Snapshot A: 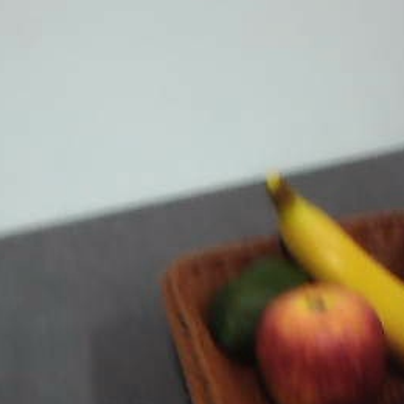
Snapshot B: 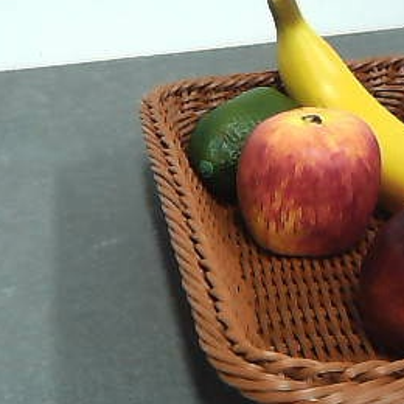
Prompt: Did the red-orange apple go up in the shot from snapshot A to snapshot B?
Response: Yes

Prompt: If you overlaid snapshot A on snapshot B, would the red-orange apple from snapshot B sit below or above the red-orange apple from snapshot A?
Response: Above

